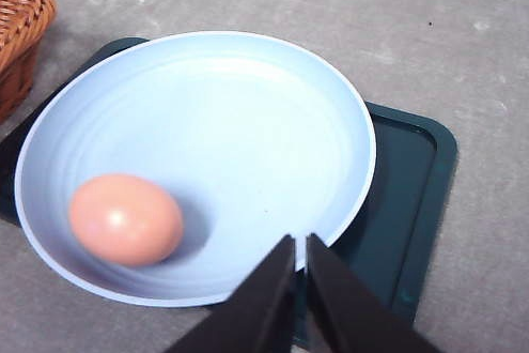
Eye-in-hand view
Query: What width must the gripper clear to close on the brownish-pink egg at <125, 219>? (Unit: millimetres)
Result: ~53 millimetres
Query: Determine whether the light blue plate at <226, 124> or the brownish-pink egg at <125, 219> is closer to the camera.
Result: the brownish-pink egg
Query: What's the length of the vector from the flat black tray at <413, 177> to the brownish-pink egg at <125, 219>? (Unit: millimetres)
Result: ~164 millimetres
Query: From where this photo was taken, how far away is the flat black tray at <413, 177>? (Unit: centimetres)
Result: ~29.2 centimetres
